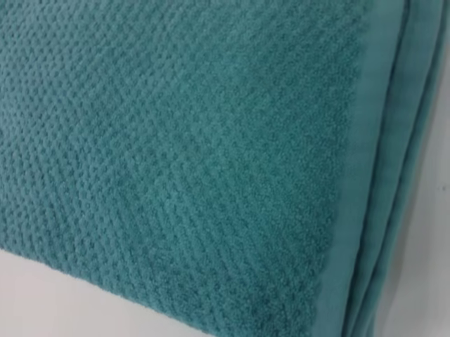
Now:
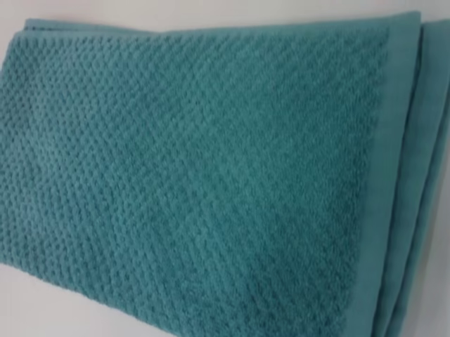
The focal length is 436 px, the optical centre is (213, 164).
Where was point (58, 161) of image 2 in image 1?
[20, 124]
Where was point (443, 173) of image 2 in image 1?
[429, 130]
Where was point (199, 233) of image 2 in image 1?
[168, 197]
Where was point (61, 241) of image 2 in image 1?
[23, 209]
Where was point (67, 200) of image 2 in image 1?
[29, 165]
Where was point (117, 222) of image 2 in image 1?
[82, 187]
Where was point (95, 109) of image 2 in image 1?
[59, 66]
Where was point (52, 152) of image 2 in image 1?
[14, 114]
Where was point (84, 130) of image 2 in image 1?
[47, 89]
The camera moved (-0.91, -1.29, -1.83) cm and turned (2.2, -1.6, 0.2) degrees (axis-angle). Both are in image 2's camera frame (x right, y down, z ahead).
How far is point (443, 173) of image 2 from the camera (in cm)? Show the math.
In image 1: (429, 130)
Lens distortion: small
Without the rotation = (429, 130) rotated by (-2.2, 1.6, -0.2) degrees = (444, 146)
Parallax in y = 146 - 173 = -27 px
Pixels from centre = 146 - 164 = -18 px
Depth = (focal length * move down - pixels from centre * move ahead) / parallax = (436 * (-1.29) - (-18) * (-1.83)) / (-27) = (-562.44 - 32.94) / (-27) = -595.38 / (-27) = 22.1 cm
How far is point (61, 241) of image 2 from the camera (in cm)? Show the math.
In image 1: (23, 209)
Lens distortion: small
Without the rotation = (23, 209) rotated by (-2.2, 1.6, -0.2) degrees = (37, 226)
Parallax in x = 37 - 61 = -24 px
Pixels from centre = 37 - 213 = -176 px
Depth = (focal length * move right - pixels from centre * move ahead) / parallax = (436 * (-0.91) - (-176) * (-1.83)) / (-24) = (-396.76 - 322.08) / (-24) = -718.84 / (-24) = 30.0 cm
